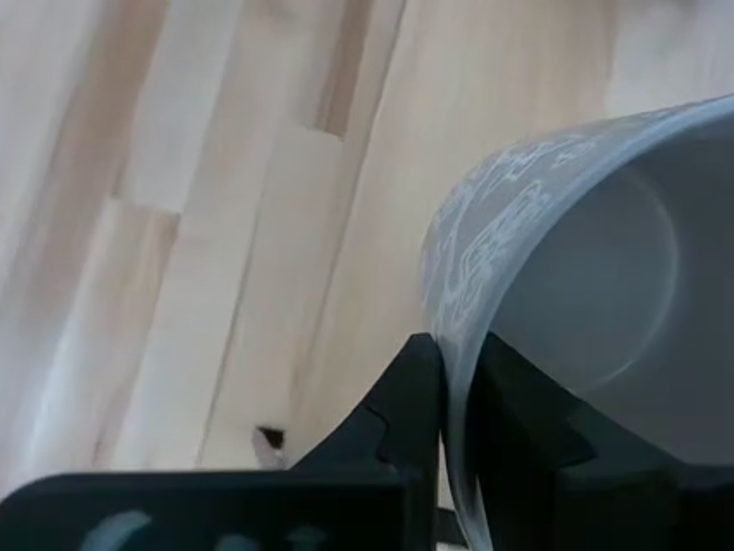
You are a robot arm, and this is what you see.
1. What is the two-direction offset between the gripper axis and the mug? Answer in a sentence.
The horizontal and vertical correction to target the mug is 0.078 metres to the right and 0.002 metres up.
2. How far ahead of your fingertips is the mug, counting only the way the gripper faces? Answer in a sentence.
To be level with the mug, the gripper must still advance 0.063 metres.
